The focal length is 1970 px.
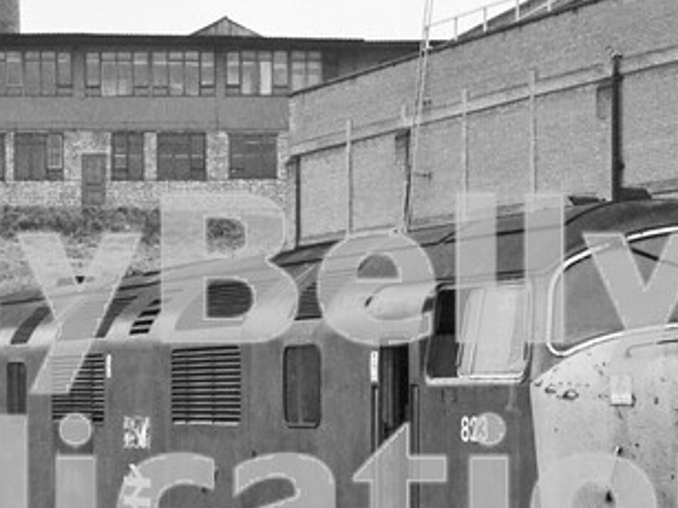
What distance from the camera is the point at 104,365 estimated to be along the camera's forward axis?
647 inches

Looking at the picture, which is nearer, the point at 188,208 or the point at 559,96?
the point at 559,96

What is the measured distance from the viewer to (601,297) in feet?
35.6

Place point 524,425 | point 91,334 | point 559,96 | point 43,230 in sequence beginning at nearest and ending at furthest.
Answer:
point 524,425, point 91,334, point 559,96, point 43,230

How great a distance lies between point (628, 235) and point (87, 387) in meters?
6.94

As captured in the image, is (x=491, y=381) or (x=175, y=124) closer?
(x=491, y=381)

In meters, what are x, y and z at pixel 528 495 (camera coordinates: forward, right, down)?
(10.76, 1.03, 1.32)

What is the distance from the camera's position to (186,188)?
72090mm

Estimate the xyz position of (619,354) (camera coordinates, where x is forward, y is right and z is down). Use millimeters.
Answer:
(10667, 1499, 541)

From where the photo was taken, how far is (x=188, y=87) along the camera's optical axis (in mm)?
72889

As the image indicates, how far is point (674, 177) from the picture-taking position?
43.7 m

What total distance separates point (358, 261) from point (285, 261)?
1.51 metres

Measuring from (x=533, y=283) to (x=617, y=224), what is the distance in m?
0.60

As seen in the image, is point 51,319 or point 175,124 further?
point 175,124

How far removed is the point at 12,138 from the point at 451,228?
60995mm

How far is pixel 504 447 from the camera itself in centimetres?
1099

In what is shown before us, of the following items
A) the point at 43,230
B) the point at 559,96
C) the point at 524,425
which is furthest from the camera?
the point at 43,230

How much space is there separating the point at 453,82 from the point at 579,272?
41983 mm

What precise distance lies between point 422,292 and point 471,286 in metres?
0.48

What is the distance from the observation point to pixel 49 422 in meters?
17.7

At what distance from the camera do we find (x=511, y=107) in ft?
163

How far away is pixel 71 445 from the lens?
1705 cm

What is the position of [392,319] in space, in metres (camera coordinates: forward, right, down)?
(12.20, 0.33, 0.40)
